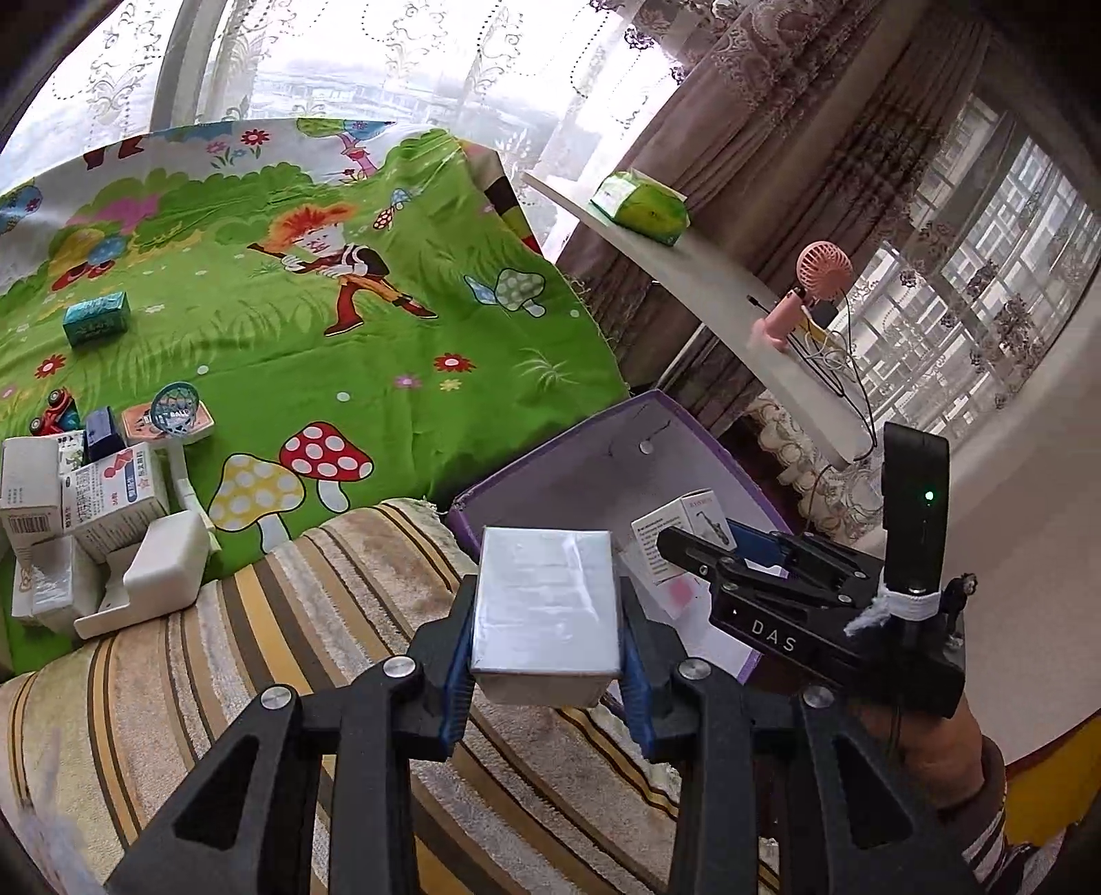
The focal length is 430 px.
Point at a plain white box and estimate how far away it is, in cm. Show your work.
Position in the image: (548, 606)
Endpoints: (475, 615), (620, 620)
Span in the image = √((620 - 475)² + (620 - 615)²) = 145 px
Physical span ≈ 3.4 cm
Depth = focal length · physical span / span in the image = 430 · 3.4 / 145 = 10.1 cm
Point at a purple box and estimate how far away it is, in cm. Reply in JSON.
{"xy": [620, 448], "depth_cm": 52.4}
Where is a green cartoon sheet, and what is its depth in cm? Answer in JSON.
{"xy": [310, 331], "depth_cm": 31.0}
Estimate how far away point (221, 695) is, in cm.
9.4
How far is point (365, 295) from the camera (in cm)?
36.8
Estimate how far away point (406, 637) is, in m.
0.141
